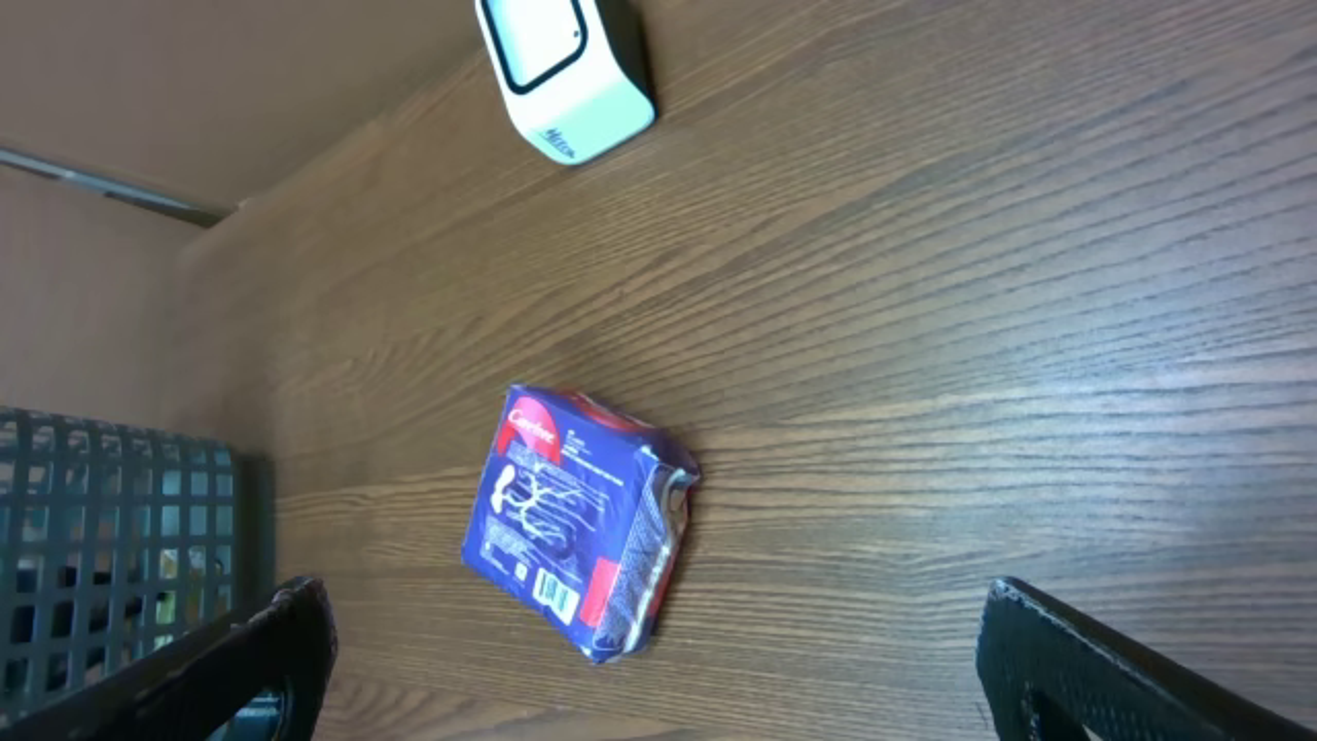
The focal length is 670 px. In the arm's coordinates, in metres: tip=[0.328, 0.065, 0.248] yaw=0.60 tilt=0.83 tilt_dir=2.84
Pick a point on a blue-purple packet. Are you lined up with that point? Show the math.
Blue-purple packet: pixel (587, 480)
Going straight down, the gripper lands at: (970, 532)
Error right in the image ≈ -0.181 m
Error up in the image ≈ 0.024 m
Image right, in the arm's axes = (cos(yaw), sin(yaw)) = (cos(0.60), sin(0.60)) = (0.825, 0.565)
Image up, in the arm's axes = (-sin(yaw), cos(yaw)) = (-0.565, 0.825)
Move = error right * image right + error up * image up = -0.181 * (0.825, 0.565) + 0.024 * (-0.565, 0.825) = (-0.163, -0.082) m
New position = tip + move = (0.328, 0.065) + (-0.163, -0.082) = (0.165, -0.017) m
Distance to move = sqrt((-0.163)^2 + (-0.082)^2) = 0.182 m
Lined up (within 0.02 m)? 0.182 >= 0.02, so no
